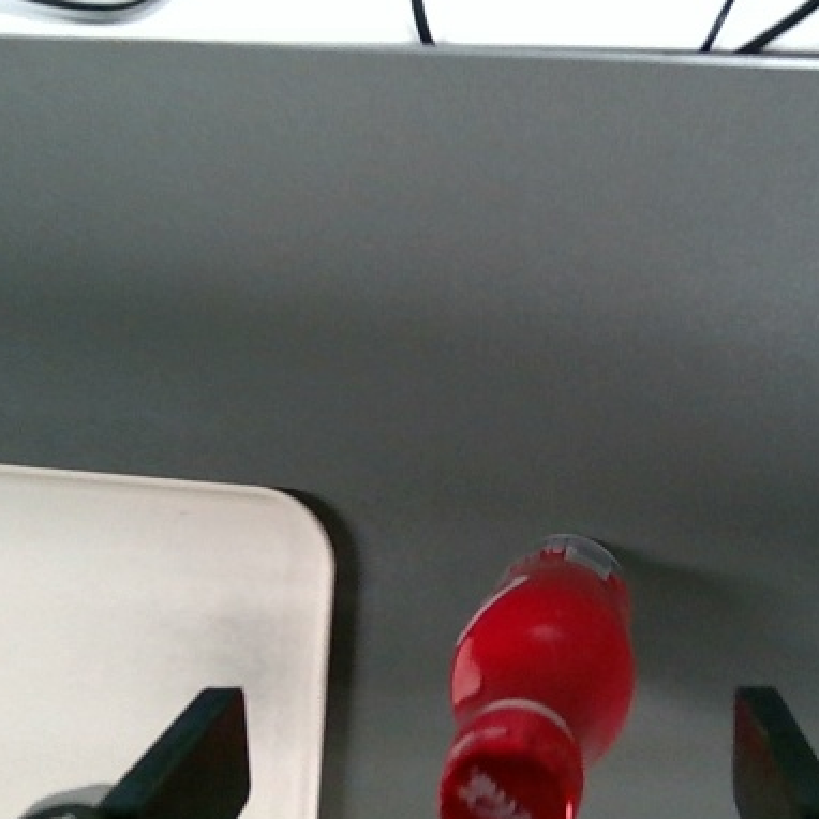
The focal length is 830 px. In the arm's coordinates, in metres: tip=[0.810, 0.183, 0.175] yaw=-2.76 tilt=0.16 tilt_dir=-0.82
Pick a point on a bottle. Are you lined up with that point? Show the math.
Bottle: pixel (545, 654)
Going straight down, the gripper lands at: (508, 633)
Offset right in the image ≈ 0.010 m
Offset up in the image ≈ -0.005 m
Image right, in the arm's axes = (cos(yaw), sin(yaw)) = (cos(-2.76), sin(-2.76)) = (-0.928, -0.372)
Image up, in the arm's axes = (-sin(yaw), cos(yaw)) = (0.372, -0.928)
Move = offset right · image right + offset up · image up = 0.010 · (-0.928, -0.372) + (-0.005) · (0.372, -0.928) = (-0.011, 0.001) m
Target = tip + move = (0.810, 0.183) + (-0.011, 0.001) = (0.799, 0.184) m
Length of the move = √((-0.011)² + 0.001²) = 0.011 m
Lined up (within 0.02 m)? 0.011 < 0.02, so yes
